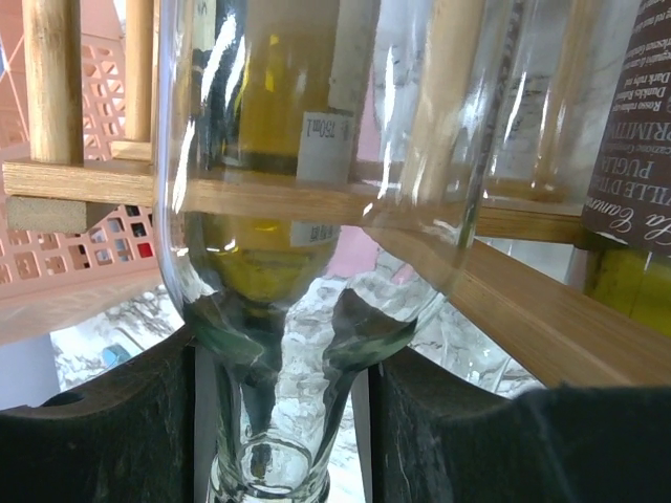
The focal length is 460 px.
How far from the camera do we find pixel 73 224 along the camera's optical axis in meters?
0.113

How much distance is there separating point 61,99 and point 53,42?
0.51 inches

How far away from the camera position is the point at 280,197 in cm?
8.3

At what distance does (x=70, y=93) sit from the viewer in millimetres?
110

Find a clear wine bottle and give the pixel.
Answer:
[308, 157]

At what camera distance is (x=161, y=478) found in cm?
8.0

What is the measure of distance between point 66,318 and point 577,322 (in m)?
0.557

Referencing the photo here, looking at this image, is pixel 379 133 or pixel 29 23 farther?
pixel 29 23

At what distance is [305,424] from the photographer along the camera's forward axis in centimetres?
10.8

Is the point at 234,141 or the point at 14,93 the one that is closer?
the point at 234,141

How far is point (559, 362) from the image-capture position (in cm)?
6.8

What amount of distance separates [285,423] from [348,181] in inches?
2.38

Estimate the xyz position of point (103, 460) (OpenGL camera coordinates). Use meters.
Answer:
(-0.030, -0.027, -0.057)

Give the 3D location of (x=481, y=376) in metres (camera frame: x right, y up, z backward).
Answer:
(0.093, -0.080, -0.297)

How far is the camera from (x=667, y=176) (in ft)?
0.277

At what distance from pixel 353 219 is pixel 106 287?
373 millimetres

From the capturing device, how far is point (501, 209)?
131 mm
